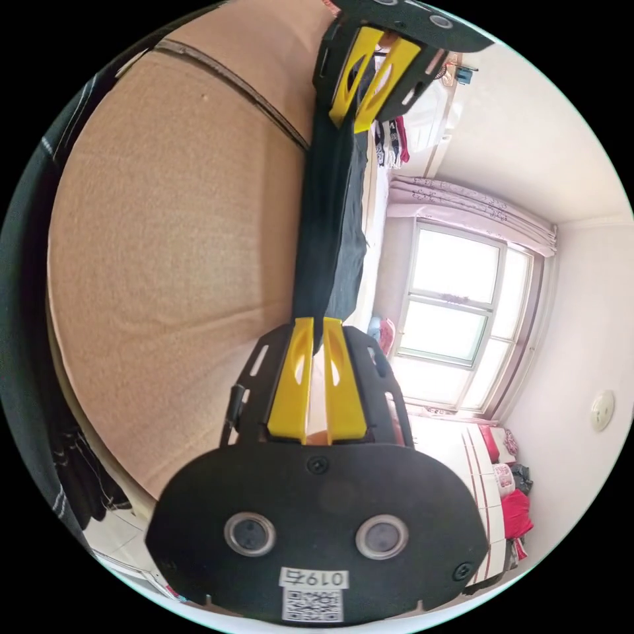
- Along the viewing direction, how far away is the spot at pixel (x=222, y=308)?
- 15.9 cm
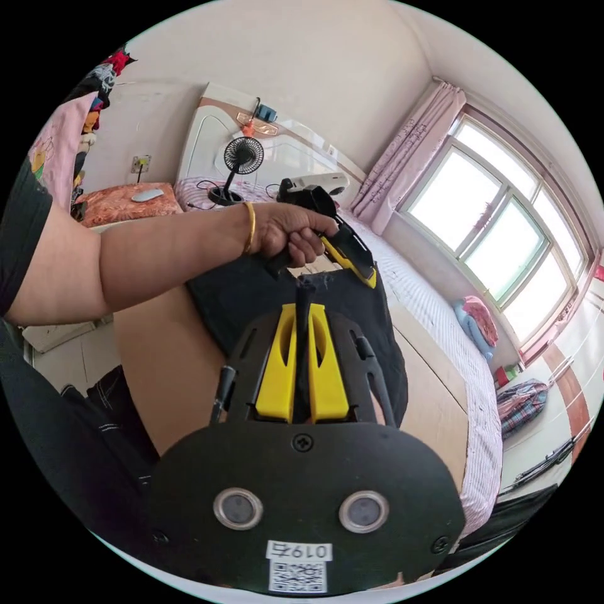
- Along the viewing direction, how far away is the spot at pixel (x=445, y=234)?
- 216.6 cm
